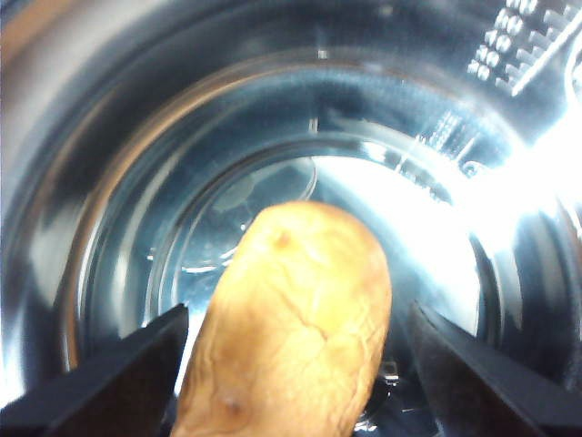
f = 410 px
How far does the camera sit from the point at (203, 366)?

About 10.1 cm.

